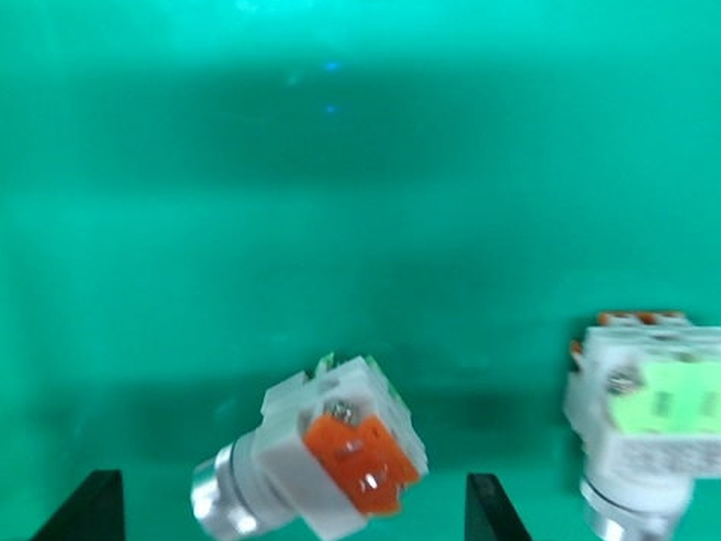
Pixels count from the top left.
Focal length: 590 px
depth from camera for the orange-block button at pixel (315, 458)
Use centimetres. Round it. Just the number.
15

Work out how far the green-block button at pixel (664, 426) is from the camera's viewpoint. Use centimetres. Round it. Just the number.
15

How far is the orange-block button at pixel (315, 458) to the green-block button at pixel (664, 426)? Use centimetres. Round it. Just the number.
9

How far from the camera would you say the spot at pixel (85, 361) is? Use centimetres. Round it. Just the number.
17

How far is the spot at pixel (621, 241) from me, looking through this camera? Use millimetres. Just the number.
163

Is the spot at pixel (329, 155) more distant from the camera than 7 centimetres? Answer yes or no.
yes

